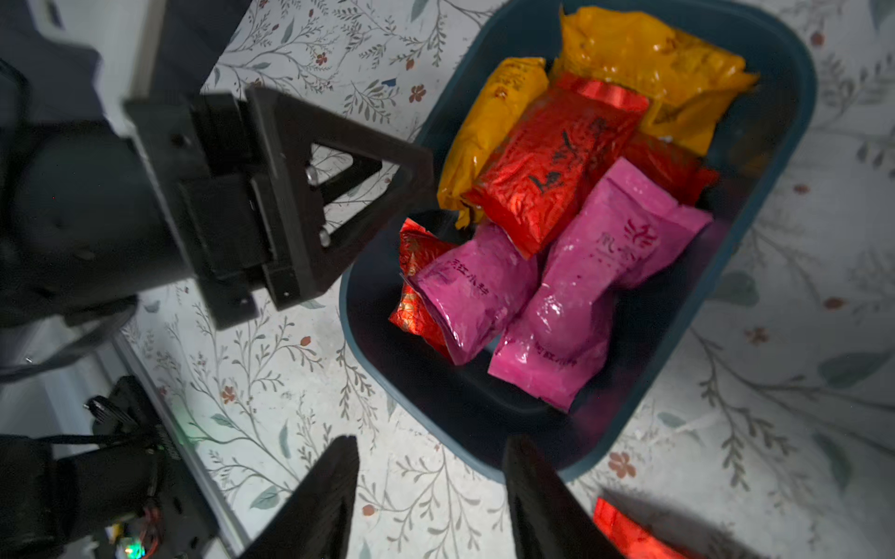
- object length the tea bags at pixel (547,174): 10 cm
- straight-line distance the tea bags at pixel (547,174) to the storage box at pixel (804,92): 11 cm
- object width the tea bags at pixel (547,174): 5 cm
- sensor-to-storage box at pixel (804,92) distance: 13 cm
